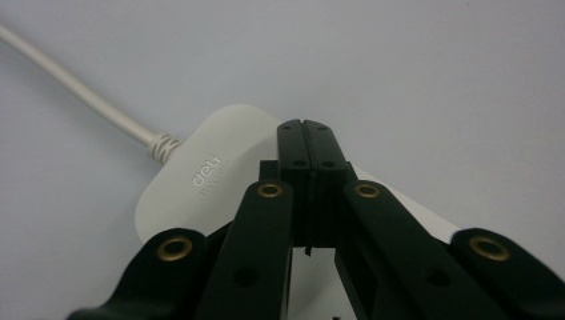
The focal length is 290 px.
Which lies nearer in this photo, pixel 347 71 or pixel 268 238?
pixel 268 238

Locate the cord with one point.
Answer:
(72, 86)

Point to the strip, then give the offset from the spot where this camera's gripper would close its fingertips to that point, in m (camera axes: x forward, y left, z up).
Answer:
[200, 174], offset (-0.001, 0.041, -0.003)

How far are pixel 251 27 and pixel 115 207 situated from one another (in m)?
0.13

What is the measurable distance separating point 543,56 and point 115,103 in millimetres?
259

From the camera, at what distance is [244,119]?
0.12m

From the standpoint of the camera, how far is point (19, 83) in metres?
0.16

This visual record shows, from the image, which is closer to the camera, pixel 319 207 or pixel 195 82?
pixel 319 207

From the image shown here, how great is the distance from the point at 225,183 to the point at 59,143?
100mm

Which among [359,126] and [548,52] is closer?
[359,126]

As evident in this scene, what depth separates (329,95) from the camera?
16.4 centimetres

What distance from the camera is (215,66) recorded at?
0.554 feet

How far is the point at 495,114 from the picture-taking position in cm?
16.4

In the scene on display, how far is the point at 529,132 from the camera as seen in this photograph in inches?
6.29

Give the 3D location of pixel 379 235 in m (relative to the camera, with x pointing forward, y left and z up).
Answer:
(0.062, -0.021, -0.016)

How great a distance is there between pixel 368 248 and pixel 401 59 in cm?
14.9

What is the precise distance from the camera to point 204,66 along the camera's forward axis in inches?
6.63

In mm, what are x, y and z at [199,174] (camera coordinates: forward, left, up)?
(110, 32, -5)

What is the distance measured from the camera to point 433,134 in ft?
0.52
